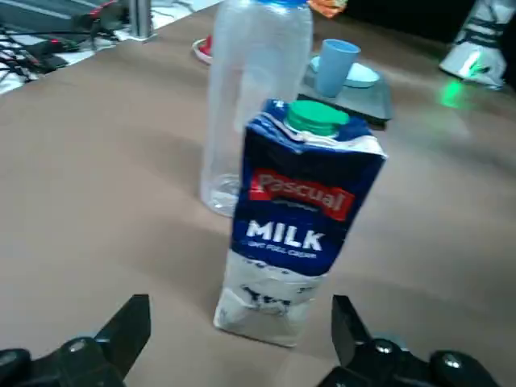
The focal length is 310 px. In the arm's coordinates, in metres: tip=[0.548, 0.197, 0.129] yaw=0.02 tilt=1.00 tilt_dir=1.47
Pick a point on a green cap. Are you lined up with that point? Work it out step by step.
Green cap: at (312, 117)
Spot straight below the gripper: below the image
Offset right in the image ~ 0.028 m
Offset up in the image ~ 0.080 m
Image right, in the arm's axes = (cos(yaw), sin(yaw)) = (cos(0.02), sin(0.02)) = (1.000, 0.020)
Image up, in the arm's axes = (-sin(yaw), cos(yaw)) = (-0.020, 1.000)
Move = offset right * image right + offset up * image up = 0.028 * (1.000, 0.020) + 0.080 * (-0.020, 1.000) = (0.026, 0.081) m
Target = tip + move = (0.548, 0.197) + (0.026, 0.081) = (0.574, 0.278) m
Length of the move = sqrt(0.026**2 + 0.081**2) = 0.085 m
Lined up (within 0.02 m)? 0.085 >= 0.02, so no
